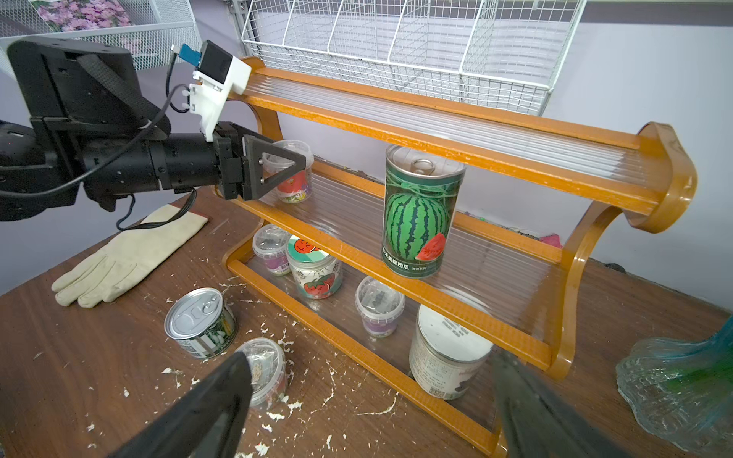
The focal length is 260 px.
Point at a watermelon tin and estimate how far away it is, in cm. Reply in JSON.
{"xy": [423, 177], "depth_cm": 21.0}
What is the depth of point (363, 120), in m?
0.254
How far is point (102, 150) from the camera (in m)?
0.223
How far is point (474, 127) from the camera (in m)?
0.245
